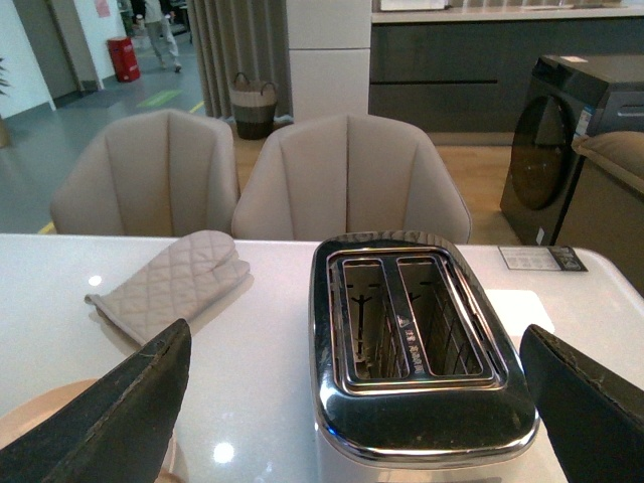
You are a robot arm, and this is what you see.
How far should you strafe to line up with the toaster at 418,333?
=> 6.6 centimetres to the right
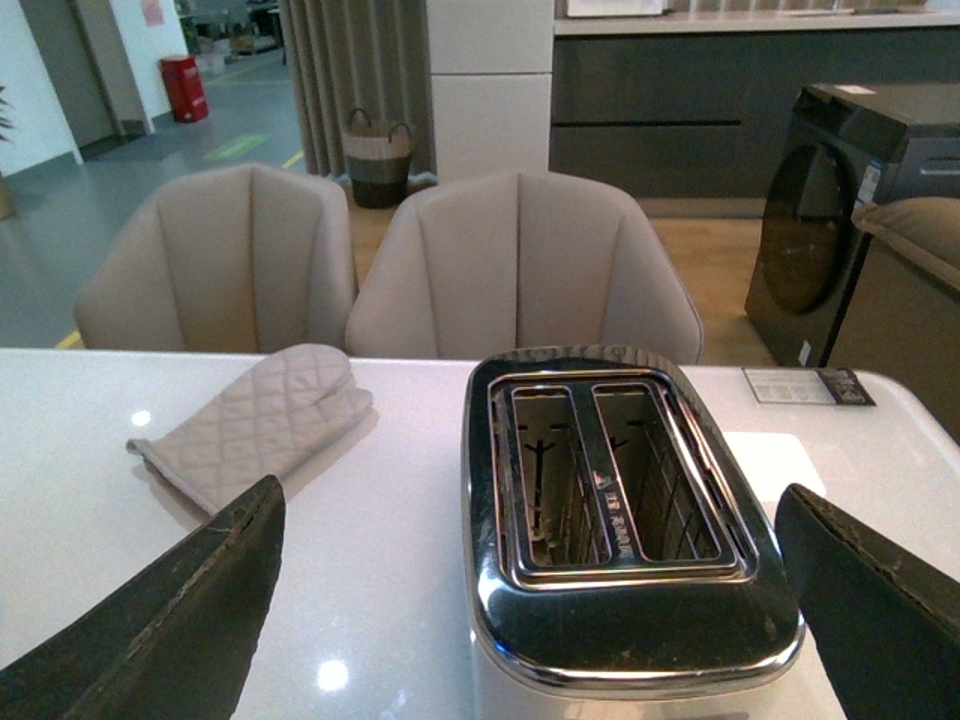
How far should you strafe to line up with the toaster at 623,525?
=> 6.2 centimetres to the right
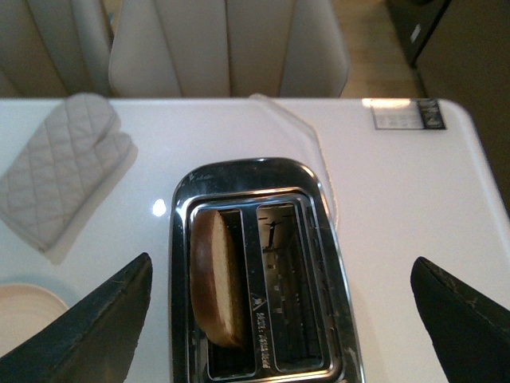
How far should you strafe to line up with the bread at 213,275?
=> 3.5 centimetres to the left
